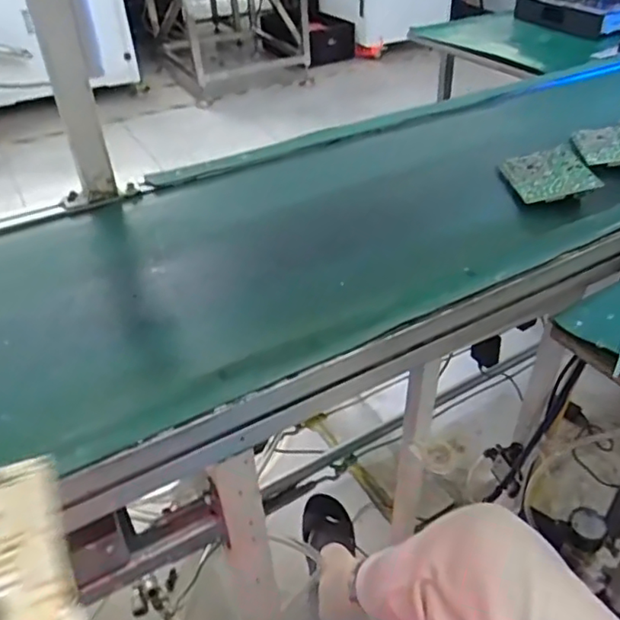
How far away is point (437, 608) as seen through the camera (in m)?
0.589

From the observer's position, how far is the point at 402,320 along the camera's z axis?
22.79 inches

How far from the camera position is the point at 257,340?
0.567 meters

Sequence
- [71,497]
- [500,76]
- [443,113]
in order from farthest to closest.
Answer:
1. [500,76]
2. [443,113]
3. [71,497]

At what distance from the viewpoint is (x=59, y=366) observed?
565 mm

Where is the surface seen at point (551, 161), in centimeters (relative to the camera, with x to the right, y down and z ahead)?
(34.3, -21.1, 81.2)

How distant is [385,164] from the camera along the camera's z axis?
0.915 metres

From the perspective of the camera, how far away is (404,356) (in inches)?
23.33

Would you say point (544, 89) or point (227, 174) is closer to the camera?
point (227, 174)

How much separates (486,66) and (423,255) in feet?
3.420

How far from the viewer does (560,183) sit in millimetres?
761

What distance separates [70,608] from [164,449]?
190 millimetres

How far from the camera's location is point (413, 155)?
946 mm

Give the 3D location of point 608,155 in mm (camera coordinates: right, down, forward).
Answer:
(434, -226, 831)

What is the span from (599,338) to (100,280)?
0.546 meters

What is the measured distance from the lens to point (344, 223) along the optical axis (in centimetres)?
75.2

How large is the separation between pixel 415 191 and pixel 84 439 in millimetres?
573

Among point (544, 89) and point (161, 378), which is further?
point (544, 89)

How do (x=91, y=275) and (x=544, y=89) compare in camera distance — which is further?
(x=544, y=89)

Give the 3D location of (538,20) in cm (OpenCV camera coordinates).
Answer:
(64.5, -81.7, 161.2)

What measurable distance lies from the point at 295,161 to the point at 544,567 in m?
0.630

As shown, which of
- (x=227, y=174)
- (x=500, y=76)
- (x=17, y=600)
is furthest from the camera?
(x=500, y=76)

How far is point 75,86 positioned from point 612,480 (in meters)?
1.336
